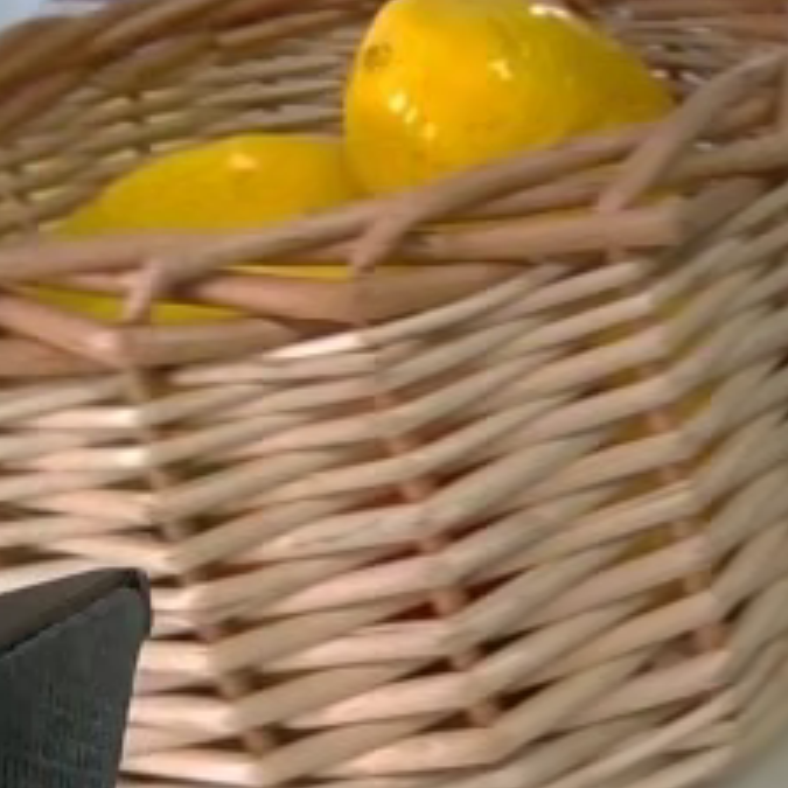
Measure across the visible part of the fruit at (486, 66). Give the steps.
True size ≈ 5.1 cm
Opposite edges: (344, 106), (604, 34)
Apparent size = √((604 - 344)² + (106 - 34)²) = 270 px
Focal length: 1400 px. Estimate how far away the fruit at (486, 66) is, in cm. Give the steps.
Depth = focal length · true size / apparent size = 1400 · 5.1 / 270 = 26.4 cm
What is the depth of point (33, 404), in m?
0.172
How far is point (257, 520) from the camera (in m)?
0.178
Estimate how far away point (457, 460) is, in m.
0.178
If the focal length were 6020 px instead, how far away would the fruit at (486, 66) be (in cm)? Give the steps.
Depth = focal length · true size / apparent size = 6020 · 5.1 / 270 = 113.7 cm
